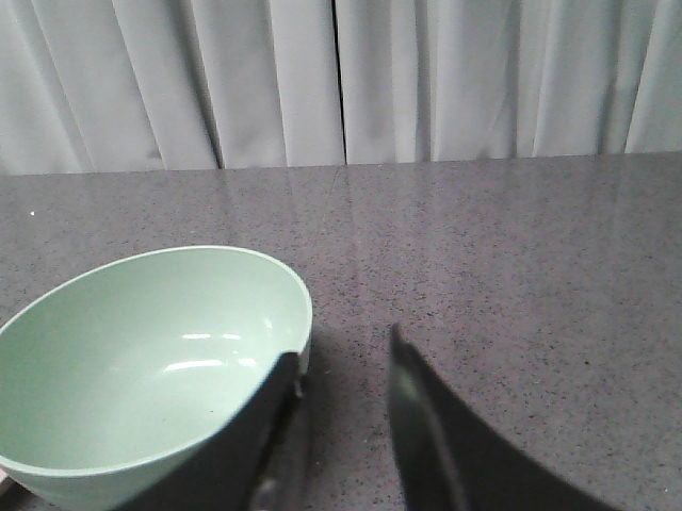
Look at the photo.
What is the fingertip distance to the bowl at pixel 139,357 (m)? Roughly is fine. Just the number.
0.33
